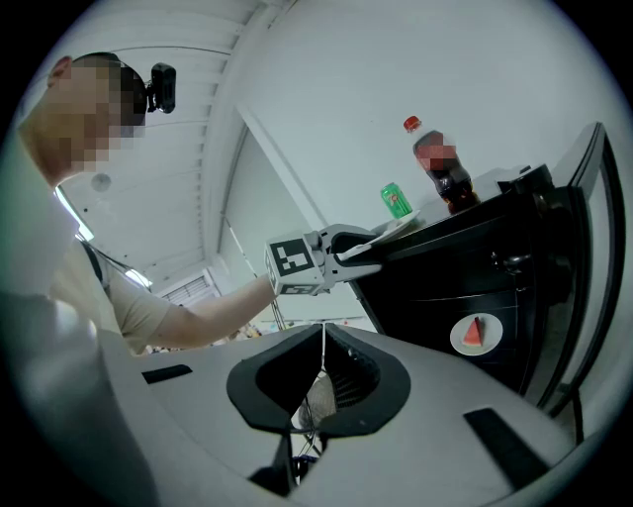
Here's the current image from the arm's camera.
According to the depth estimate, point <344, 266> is 0.25 m from the camera.
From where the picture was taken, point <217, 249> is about 3.11 m away.
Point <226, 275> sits 3.26 m from the camera.
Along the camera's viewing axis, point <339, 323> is 1.35 m out.
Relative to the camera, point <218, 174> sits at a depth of 1.52 m.
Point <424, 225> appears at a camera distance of 0.18 m.
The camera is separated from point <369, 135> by 0.50 m.
